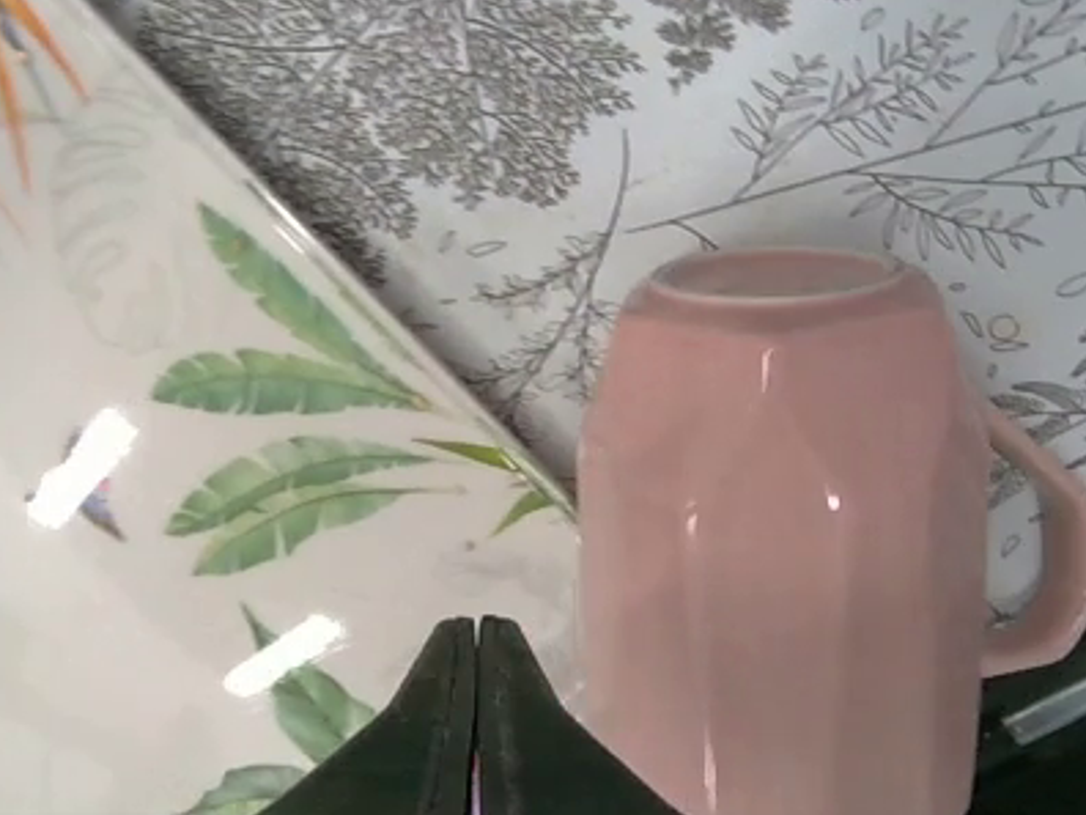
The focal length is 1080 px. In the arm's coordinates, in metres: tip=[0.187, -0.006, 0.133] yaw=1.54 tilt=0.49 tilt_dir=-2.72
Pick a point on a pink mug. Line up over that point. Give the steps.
Pink mug: at (791, 643)
Where the gripper would land: (602, 370)
Gap right in the image ~ 0.046 m
Gap up in the image ~ -0.023 m
Image right, in the arm's axes = (cos(yaw), sin(yaw)) = (cos(1.54), sin(1.54)) = (0.031, 1.000)
Image up, in the arm's axes = (-sin(yaw), cos(yaw)) = (-1.000, 0.031)
Move = gap right * image right + gap up * image up = 0.046 * (0.031, 1.000) + (-0.023) * (-1.000, 0.031) = (0.024, 0.045) m
Goal = tip + move = (0.187, -0.006) + (0.024, 0.045) = (0.211, 0.039) m
Distance to move = sqrt(0.024**2 + 0.045**2) = 0.051 m
Already lined up (within 0.02 m)? 0.051 >= 0.02, so no
